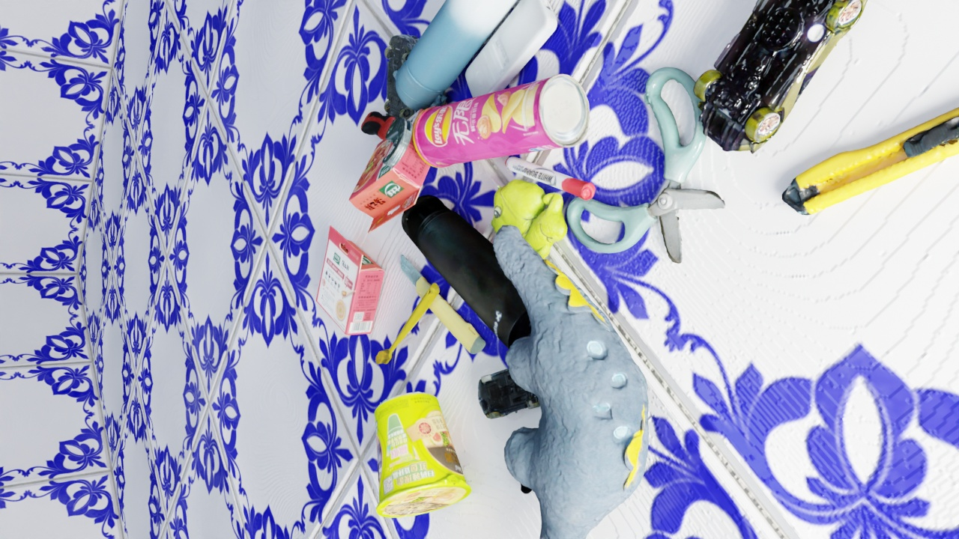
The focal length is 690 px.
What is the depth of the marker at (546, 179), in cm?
69.1
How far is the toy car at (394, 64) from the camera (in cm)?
90.2
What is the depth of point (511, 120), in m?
0.692
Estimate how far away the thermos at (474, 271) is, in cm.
76.7
